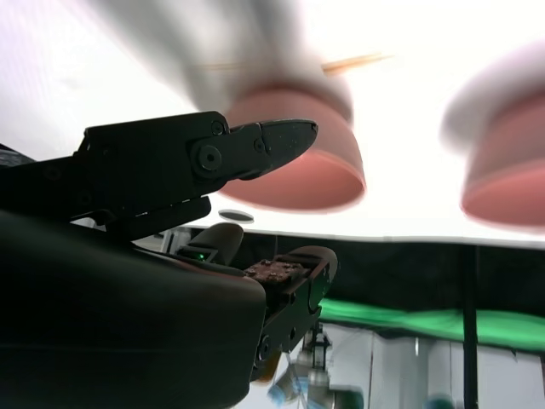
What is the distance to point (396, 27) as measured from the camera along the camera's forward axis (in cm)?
16.6

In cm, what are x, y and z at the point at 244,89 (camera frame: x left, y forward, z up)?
(2.1, 23.3, 8.1)

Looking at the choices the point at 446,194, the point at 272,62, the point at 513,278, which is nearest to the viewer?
the point at 272,62

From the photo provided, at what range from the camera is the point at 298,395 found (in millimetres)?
1578

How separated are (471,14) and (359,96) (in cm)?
7.7

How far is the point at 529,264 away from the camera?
68.6 centimetres

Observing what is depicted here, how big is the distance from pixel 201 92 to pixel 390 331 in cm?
122.4

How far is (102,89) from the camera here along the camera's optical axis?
25.7 centimetres

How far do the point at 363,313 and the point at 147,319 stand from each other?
2.895 feet

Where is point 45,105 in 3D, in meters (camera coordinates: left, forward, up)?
(0.200, 0.290, 0.089)

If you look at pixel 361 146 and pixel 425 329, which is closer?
pixel 361 146

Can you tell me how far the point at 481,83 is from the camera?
0.634ft

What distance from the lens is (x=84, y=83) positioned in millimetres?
251

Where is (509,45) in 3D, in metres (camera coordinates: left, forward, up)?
(-0.118, 0.167, 0.081)

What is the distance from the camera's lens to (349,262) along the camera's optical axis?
0.907 metres

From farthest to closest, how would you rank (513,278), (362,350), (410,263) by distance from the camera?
1. (362,350)
2. (410,263)
3. (513,278)

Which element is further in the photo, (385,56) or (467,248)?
(467,248)

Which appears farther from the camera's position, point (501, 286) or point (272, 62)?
point (501, 286)

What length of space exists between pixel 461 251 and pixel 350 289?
0.289m

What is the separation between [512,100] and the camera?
205 mm

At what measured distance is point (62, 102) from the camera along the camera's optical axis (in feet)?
0.923

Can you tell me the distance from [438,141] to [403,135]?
0.095ft

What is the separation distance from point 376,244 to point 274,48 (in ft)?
2.555
